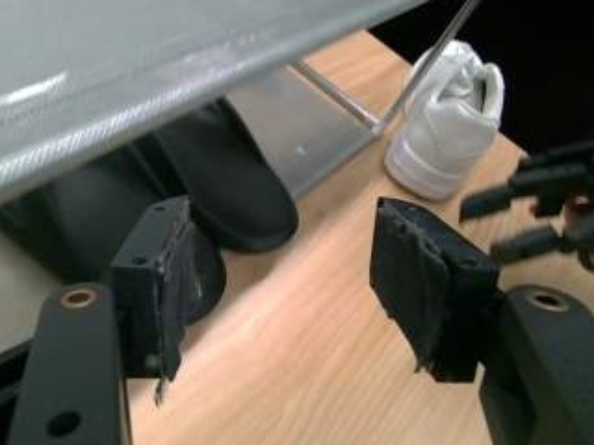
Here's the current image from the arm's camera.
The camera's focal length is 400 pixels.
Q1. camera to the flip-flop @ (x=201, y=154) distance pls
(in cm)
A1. roughly 34cm

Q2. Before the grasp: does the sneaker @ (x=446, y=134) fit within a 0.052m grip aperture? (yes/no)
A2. no

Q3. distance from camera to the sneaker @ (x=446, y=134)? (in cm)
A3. roughly 37cm

